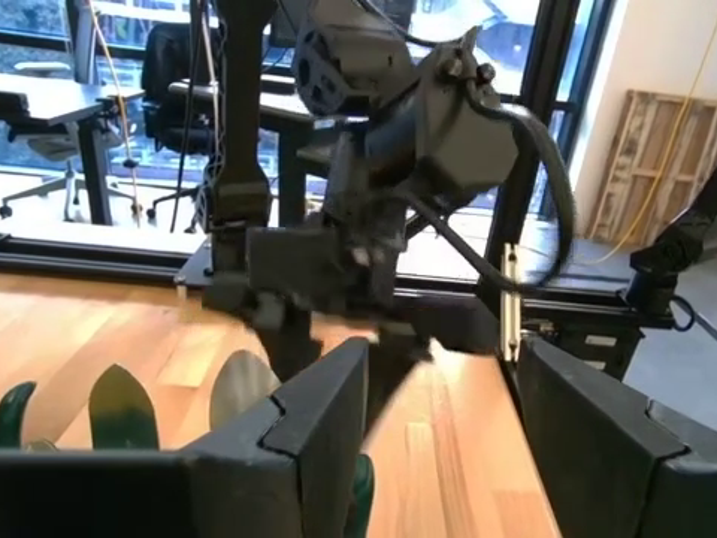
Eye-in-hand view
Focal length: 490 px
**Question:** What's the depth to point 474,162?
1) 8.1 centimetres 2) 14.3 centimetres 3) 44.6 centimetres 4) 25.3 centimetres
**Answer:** 4

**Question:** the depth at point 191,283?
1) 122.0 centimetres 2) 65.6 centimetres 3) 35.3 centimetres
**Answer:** 2

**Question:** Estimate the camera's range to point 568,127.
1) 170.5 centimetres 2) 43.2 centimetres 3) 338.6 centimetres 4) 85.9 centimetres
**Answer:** 3

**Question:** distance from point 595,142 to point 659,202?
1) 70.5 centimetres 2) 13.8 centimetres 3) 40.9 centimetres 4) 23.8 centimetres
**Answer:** 1

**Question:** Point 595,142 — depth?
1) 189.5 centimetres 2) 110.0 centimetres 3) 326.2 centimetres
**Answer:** 3

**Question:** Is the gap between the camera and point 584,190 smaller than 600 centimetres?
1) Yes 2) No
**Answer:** 1

